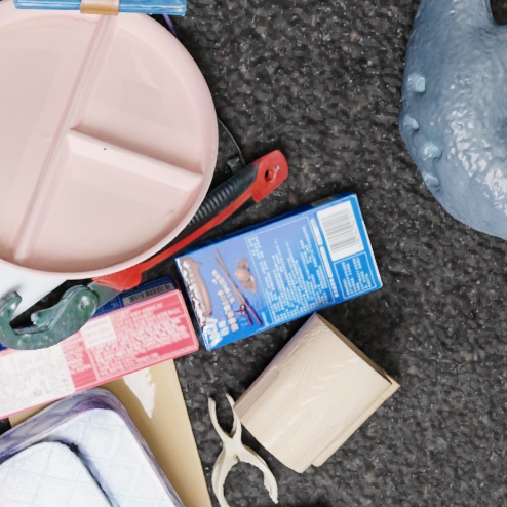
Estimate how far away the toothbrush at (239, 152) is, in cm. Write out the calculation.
Edges: (171, 16), (239, 170)
True size across the view ≈ 13.5 cm
Size in the image = √((239 − 171)² + (170 − 16)²) = 168 px
Focal length ≈ 940 px
Depth = focal length × true size ÷ size in the image = 940 × 13.5 ÷ 168 = 75.5 cm
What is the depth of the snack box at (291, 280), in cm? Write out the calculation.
Edges: (190, 305), (369, 239)
True size across the view ≈ 15.9 cm
Size in the image = √((369 − 190)² + (305 − 239)²) = 191 px
Depth = focal length × true size ÷ size in the image = 940 × 15.9 ÷ 191 = 78.3 cm
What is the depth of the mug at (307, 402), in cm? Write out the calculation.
Edges: (357, 347), (265, 449)
True size across the view ≈ 11.4 cm
Size in the image = √((357 − 265)² + (449 − 347)²) = 137 px
Depth = focal length × true size ÷ size in the image = 940 × 11.4 ÷ 137 = 78.2 cm
